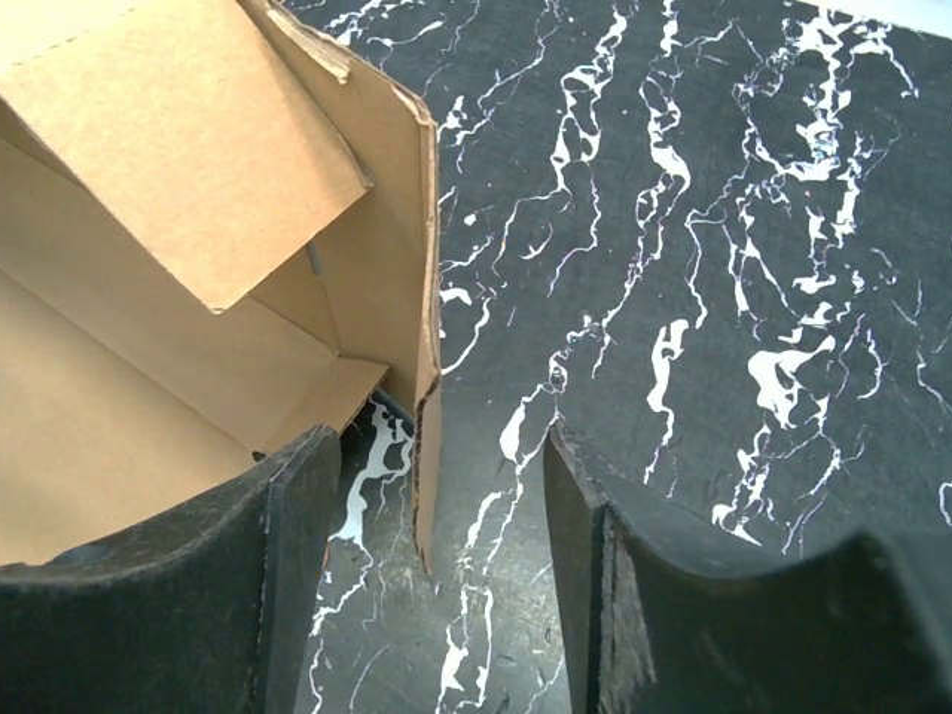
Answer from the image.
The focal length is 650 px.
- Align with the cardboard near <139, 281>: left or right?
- left
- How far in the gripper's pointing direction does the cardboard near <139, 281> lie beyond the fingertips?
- roughly 15.9 cm
